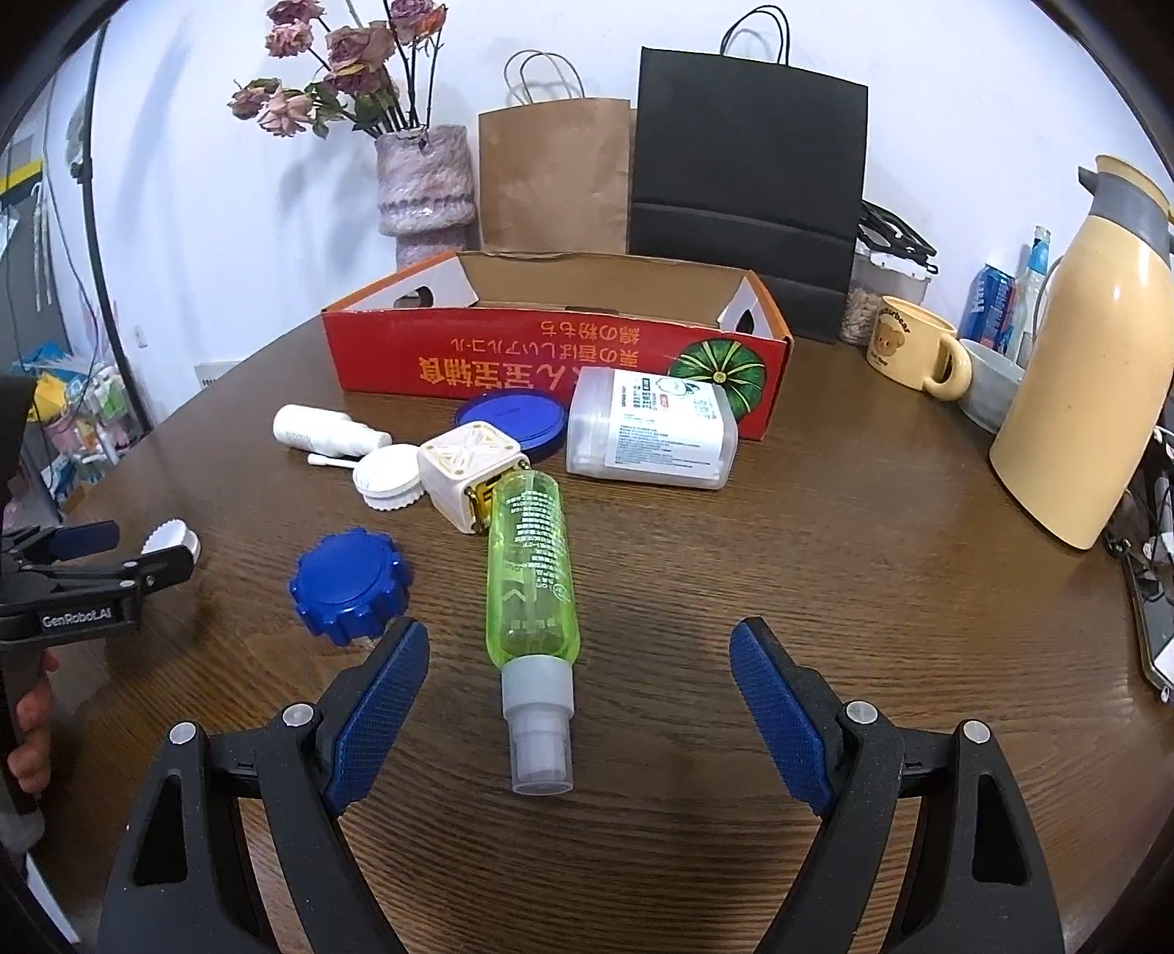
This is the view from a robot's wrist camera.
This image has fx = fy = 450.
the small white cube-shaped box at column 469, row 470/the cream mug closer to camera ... the small white cube-shaped box
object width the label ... 5.5 centimeters
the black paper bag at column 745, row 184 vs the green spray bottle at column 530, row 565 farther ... the black paper bag
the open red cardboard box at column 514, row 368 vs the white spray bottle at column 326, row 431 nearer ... the white spray bottle
